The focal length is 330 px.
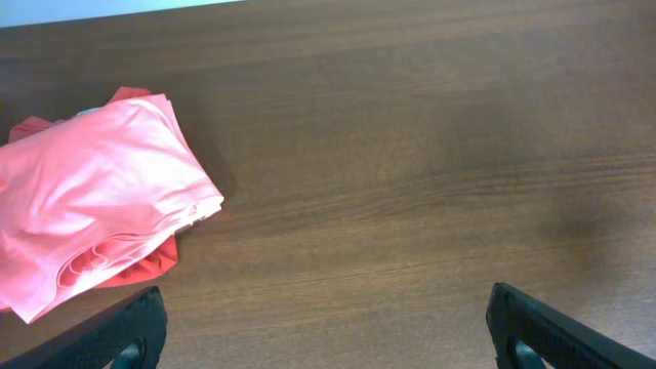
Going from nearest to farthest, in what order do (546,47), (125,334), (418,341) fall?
(125,334)
(418,341)
(546,47)

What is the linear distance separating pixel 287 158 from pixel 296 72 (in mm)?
148

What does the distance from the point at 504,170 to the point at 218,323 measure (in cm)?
37.4

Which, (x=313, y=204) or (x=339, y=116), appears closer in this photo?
(x=313, y=204)

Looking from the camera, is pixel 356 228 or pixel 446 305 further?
pixel 356 228

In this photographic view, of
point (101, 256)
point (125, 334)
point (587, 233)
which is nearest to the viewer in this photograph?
point (125, 334)

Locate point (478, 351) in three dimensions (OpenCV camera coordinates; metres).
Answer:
(0.146, 0.163, 0.324)

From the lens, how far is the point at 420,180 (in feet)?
1.33

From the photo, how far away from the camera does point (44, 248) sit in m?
0.29

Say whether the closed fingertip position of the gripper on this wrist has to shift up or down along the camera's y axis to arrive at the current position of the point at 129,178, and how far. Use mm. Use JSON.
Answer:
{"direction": "up", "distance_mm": 40}

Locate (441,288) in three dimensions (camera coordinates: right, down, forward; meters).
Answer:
(0.119, 0.109, 0.350)

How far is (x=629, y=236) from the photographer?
37.0 centimetres

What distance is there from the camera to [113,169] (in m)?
0.34

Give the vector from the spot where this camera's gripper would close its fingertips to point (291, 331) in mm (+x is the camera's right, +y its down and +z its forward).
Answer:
(-37, 114, 239)

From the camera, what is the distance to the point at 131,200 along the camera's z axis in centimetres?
33.5

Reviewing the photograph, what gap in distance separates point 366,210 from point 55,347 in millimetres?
342

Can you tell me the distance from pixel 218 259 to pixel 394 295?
0.636ft

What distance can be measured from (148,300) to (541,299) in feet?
1.25

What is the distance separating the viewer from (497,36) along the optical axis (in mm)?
516

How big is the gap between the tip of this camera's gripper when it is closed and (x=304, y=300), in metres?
0.27

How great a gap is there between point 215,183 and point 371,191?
19.1 cm

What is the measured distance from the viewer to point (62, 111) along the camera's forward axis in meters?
0.46

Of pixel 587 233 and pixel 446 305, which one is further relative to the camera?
pixel 587 233

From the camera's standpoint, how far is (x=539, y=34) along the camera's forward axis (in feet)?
1.69

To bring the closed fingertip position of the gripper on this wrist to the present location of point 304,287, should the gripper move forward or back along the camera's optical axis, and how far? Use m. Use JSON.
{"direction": "forward", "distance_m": 0.258}

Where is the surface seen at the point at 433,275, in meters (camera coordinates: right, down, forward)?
(0.112, 0.097, 0.357)

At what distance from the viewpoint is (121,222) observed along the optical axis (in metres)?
0.32
